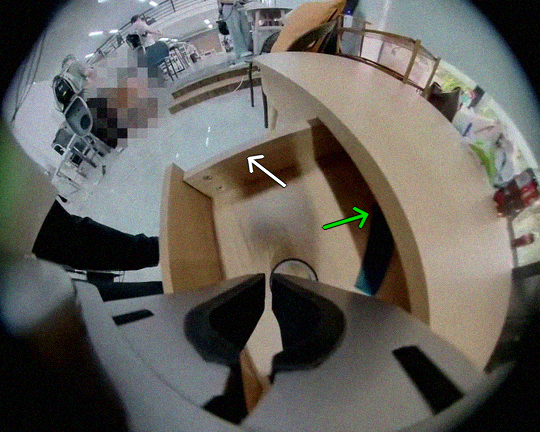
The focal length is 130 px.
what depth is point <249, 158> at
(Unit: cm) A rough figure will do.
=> 16 cm.
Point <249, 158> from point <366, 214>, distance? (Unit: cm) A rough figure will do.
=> 18 cm.
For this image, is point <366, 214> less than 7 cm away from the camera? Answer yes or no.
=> No.
